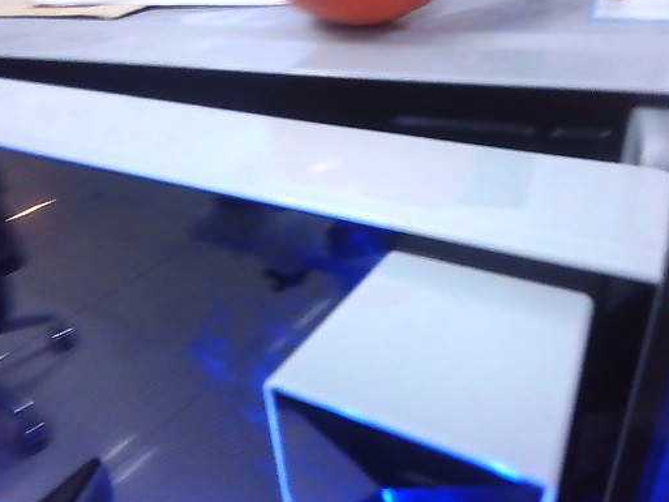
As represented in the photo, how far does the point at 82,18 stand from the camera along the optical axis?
0.794 feet

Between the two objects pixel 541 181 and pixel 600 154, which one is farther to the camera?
pixel 600 154

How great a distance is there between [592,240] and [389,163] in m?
0.04

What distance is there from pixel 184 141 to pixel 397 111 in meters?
0.06

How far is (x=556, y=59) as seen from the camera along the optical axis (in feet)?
0.50

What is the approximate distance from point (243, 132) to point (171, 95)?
6.8cm

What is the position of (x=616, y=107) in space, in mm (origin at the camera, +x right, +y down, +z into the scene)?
(64, -33, 133)

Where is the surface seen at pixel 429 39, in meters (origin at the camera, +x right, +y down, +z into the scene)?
(0.029, -0.065, 0.180)

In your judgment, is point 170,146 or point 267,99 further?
point 267,99

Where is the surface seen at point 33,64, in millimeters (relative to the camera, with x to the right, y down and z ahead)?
(-100, -62, 200)

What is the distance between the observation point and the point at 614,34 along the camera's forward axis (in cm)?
16.8

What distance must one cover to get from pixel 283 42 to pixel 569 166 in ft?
0.39

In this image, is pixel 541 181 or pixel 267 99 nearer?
pixel 541 181

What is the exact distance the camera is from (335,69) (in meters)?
0.16

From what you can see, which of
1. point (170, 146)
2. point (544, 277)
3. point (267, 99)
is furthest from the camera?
point (267, 99)

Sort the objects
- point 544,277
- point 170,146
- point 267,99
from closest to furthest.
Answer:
point 544,277 < point 170,146 < point 267,99

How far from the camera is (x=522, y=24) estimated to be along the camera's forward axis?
18.5 centimetres

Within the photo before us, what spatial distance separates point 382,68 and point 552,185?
8.1 centimetres

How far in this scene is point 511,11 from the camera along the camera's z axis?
20.1 cm

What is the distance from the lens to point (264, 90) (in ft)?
0.55

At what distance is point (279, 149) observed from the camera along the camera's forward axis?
0.12m

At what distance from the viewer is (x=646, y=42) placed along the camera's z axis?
160mm
